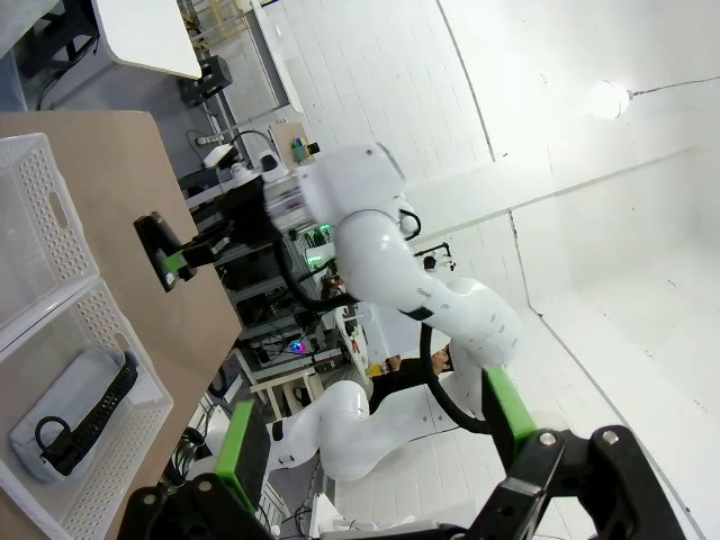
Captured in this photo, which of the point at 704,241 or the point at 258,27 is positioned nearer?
the point at 258,27

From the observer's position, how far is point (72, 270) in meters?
0.454

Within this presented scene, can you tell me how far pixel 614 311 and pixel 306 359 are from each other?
3.333 m

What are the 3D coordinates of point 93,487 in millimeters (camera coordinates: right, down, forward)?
(-326, 257, 373)

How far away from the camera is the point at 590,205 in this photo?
13.753ft

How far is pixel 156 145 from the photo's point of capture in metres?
0.837

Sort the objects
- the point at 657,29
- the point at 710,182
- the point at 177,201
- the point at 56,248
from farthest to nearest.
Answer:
the point at 710,182, the point at 657,29, the point at 177,201, the point at 56,248

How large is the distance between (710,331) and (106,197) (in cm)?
443.9

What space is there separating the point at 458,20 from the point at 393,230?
12.910 ft

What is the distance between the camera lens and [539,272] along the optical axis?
4.569m

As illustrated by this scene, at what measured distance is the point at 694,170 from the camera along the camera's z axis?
3.875m

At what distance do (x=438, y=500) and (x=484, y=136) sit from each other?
3446 mm

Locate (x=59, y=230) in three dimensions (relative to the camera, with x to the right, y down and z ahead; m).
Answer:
(-0.401, -0.061, 0.435)

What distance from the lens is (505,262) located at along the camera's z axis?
452.1 cm

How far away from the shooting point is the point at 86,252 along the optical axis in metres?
0.449

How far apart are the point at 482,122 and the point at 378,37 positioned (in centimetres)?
135.4

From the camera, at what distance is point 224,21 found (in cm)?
283.1

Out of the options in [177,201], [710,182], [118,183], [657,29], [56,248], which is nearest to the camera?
[56,248]

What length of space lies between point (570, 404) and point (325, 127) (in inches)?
137.54

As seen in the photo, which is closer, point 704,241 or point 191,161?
point 191,161

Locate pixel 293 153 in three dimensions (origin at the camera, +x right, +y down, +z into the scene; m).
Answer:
(-0.417, -0.741, 2.378)

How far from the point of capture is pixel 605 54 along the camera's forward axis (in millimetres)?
3444

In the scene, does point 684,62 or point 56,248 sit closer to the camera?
point 56,248
